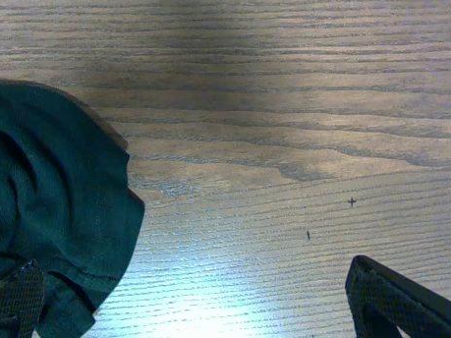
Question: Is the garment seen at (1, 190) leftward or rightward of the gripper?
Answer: Left.

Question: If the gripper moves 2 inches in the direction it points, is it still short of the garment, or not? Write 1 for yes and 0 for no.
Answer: 1

